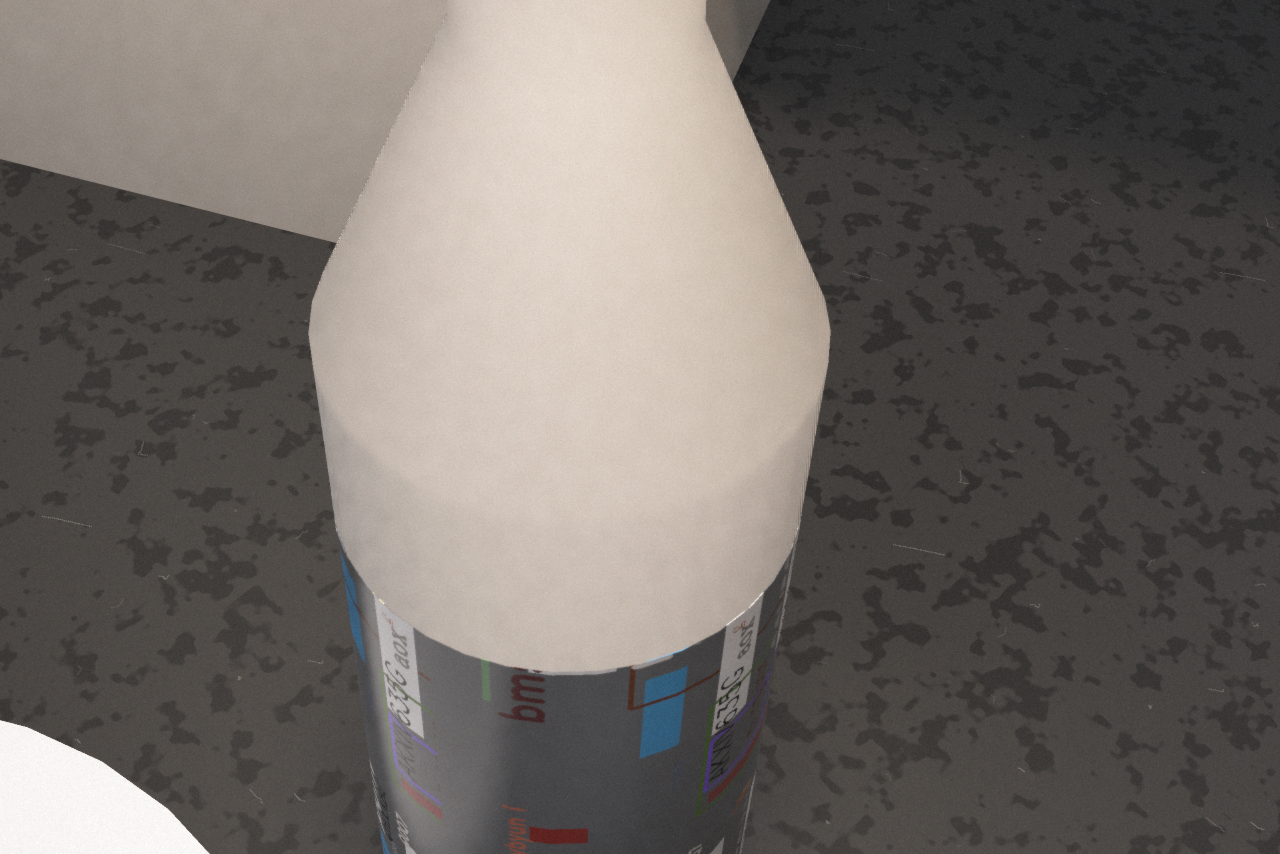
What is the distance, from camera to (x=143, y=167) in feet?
1.753

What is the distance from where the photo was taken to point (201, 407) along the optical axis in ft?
1.587

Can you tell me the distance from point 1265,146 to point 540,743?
1.376 feet

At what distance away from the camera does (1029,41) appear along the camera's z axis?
620 millimetres

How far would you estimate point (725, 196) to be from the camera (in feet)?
0.709

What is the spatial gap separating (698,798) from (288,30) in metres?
0.275

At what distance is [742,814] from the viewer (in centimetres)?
32.6

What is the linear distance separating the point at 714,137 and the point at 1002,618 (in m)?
0.263

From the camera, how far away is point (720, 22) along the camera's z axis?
0.519 meters

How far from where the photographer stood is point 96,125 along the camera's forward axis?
1.730 ft

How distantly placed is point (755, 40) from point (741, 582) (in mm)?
397

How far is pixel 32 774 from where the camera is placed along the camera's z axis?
0.388m

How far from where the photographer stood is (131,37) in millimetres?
496

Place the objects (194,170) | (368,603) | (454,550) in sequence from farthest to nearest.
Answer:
(194,170) → (368,603) → (454,550)

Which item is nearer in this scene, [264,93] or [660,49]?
[660,49]

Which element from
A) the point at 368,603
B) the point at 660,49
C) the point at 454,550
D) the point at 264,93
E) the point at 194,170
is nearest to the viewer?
the point at 660,49

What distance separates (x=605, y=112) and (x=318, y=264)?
0.337 meters

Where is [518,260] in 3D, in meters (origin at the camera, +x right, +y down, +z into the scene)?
(-0.015, -0.021, 0.210)

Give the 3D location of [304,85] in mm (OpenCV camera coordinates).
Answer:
(-96, -98, 489)

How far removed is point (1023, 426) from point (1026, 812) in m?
0.126

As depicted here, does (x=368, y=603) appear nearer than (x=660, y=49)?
No

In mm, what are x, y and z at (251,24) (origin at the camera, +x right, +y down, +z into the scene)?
(-109, -113, 479)

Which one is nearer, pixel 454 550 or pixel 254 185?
pixel 454 550
